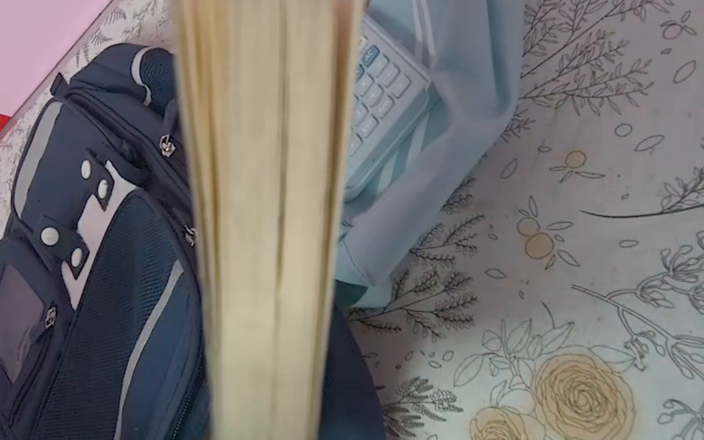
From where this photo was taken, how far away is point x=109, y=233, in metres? 0.340
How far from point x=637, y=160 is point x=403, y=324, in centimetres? 13.5
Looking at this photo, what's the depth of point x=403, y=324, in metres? 0.302
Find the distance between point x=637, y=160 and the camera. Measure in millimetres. 257
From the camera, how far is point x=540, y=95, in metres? 0.280
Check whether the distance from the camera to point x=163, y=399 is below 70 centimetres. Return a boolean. true
